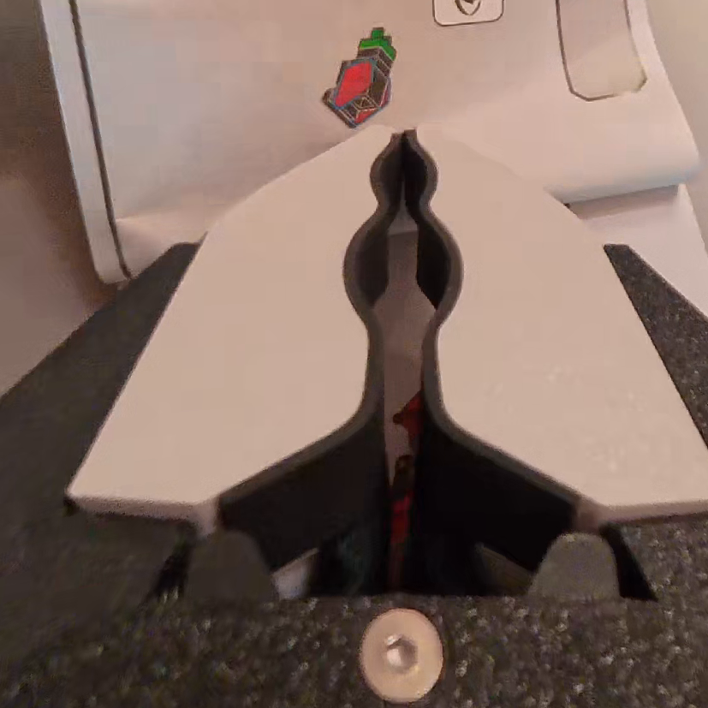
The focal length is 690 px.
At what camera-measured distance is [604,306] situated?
0.084 m

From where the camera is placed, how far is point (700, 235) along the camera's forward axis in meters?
0.140

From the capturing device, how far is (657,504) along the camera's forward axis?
0.222 ft

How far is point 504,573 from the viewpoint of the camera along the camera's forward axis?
13.9 centimetres

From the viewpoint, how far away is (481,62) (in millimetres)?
135

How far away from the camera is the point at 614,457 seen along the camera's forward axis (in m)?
0.071
